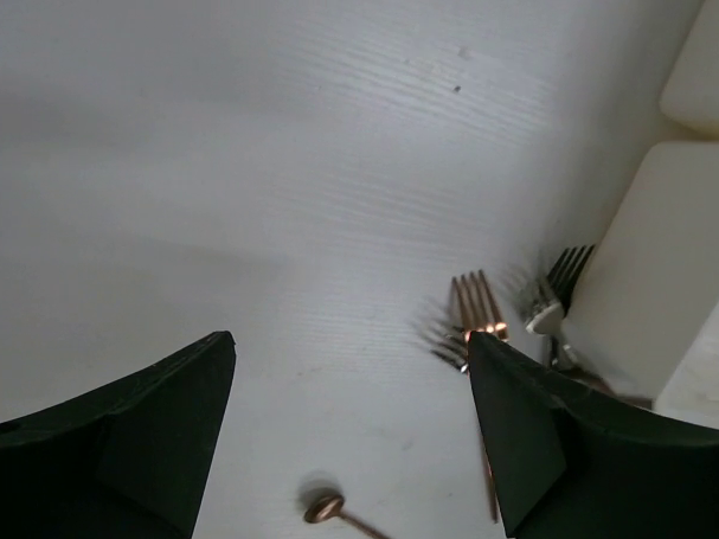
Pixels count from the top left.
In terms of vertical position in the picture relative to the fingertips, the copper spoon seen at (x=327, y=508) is further down.
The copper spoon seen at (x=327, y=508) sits 20.1 cm from the gripper's fingertips.
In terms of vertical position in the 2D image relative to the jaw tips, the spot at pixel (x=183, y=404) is further down.
